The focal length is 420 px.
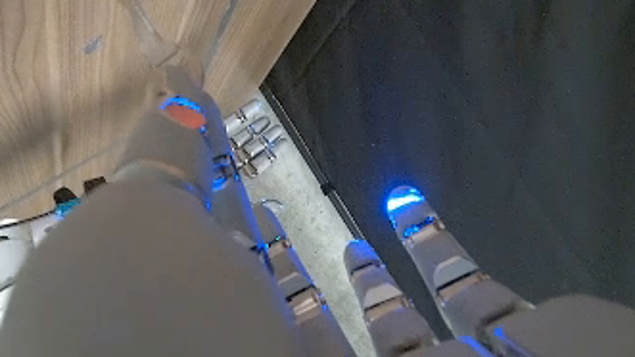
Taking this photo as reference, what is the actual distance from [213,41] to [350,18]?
10.92 inches

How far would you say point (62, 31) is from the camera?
385 mm

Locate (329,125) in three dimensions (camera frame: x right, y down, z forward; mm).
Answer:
(17, -96, 957)

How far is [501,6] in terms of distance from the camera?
683 mm

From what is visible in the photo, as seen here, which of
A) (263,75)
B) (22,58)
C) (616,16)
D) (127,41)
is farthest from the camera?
(263,75)

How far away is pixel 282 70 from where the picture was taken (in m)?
0.97

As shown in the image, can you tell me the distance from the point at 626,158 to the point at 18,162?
80.4 centimetres

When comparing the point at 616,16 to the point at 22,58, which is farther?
the point at 616,16

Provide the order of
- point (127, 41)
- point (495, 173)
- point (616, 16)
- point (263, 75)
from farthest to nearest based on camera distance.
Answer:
1. point (263, 75)
2. point (495, 173)
3. point (616, 16)
4. point (127, 41)

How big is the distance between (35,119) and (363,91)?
1.904 ft

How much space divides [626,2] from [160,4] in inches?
21.36

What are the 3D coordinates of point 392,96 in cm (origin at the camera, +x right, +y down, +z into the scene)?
(12.7, -12.7, 83.8)

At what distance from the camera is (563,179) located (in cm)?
72.7

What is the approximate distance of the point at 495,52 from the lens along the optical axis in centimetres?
71.0

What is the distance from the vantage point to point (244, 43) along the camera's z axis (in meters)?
0.75

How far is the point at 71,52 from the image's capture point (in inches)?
16.40

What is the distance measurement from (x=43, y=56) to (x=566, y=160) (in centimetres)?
70.4

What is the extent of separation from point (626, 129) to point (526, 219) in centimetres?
18.4

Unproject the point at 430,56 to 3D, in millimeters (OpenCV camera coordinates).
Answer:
(173, -171, 768)

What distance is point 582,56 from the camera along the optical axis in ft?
2.15

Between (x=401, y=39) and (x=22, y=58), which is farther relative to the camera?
(x=401, y=39)

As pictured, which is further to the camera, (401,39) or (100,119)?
(401,39)

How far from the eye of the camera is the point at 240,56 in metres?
0.79
